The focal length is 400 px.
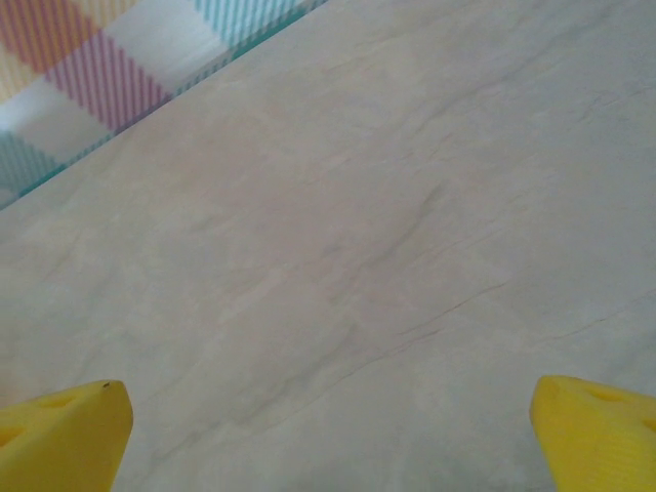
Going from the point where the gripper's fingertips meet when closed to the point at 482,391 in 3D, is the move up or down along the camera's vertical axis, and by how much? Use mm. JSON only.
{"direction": "down", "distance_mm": 32}

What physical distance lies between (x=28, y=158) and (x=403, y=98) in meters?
0.461

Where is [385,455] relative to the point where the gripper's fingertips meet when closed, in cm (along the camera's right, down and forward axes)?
(2.9, 6.5, 10.0)

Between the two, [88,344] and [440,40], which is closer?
[440,40]

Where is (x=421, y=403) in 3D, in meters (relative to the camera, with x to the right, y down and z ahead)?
(0.048, 0.076, 0.195)

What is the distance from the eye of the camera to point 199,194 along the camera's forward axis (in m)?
0.339

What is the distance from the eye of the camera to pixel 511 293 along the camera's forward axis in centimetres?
19.8

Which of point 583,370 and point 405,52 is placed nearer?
point 583,370

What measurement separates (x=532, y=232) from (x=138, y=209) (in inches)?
12.70

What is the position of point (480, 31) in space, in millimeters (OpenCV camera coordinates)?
(109, -150, 276)

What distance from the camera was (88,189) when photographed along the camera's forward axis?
0.426 meters

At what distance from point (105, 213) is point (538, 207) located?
1.229 feet

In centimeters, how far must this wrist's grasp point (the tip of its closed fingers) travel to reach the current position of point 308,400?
13.8

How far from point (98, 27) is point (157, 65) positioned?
0.059 metres

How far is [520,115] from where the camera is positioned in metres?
0.236

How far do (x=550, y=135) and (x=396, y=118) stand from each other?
0.098 meters

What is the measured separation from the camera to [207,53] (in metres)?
0.422

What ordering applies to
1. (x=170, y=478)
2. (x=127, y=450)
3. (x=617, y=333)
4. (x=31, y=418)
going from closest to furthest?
1. (x=31, y=418)
2. (x=617, y=333)
3. (x=170, y=478)
4. (x=127, y=450)

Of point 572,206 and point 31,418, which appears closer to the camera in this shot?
point 31,418

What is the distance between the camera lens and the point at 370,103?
0.966ft

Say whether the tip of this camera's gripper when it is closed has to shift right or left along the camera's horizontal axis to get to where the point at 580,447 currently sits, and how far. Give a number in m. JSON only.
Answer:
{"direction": "right", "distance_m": 0.048}

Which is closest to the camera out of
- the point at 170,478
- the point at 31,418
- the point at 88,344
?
the point at 31,418

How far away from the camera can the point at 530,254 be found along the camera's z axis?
20.1 cm

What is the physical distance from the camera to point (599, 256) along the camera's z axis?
0.187 metres

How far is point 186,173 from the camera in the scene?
359 mm

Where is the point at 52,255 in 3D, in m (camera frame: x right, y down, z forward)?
(-0.273, 0.009, 0.403)

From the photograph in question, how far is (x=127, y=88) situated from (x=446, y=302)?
0.411 m
